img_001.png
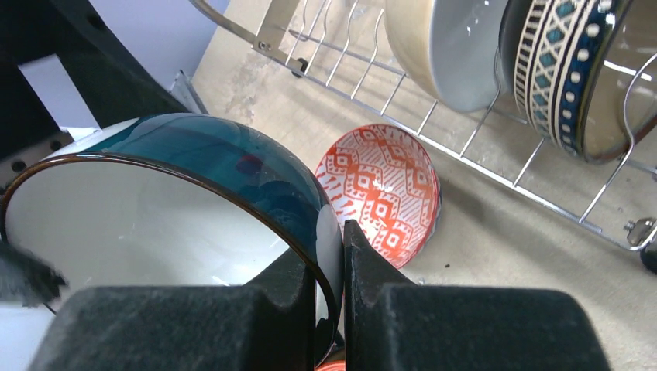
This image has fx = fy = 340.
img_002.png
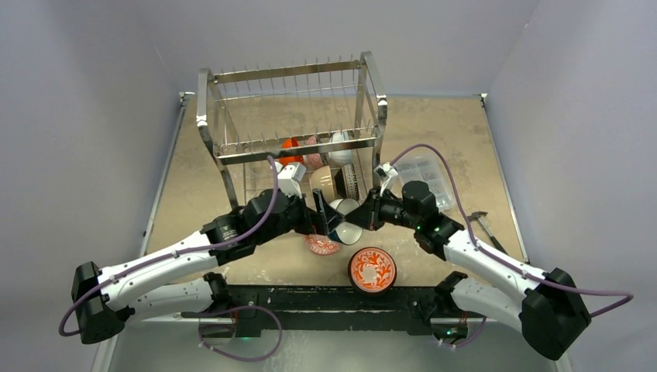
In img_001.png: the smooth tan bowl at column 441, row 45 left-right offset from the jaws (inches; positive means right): 2
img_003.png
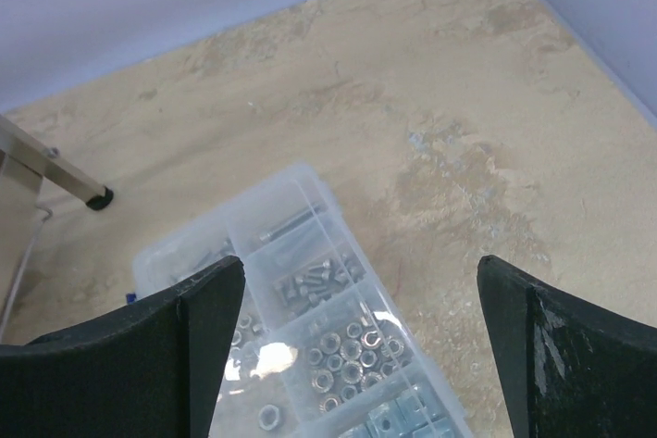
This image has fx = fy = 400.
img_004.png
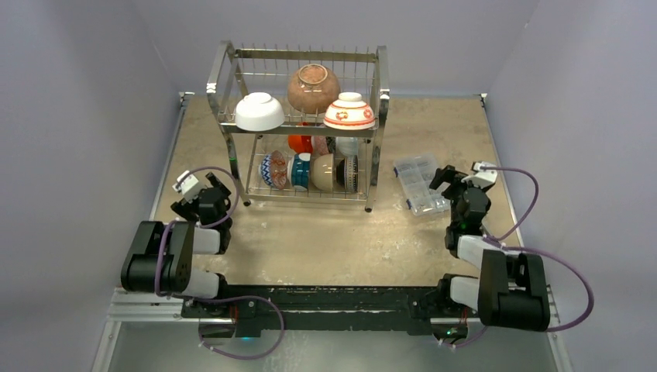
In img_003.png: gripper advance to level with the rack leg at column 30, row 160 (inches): 6
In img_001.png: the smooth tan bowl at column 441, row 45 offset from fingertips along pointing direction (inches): 3
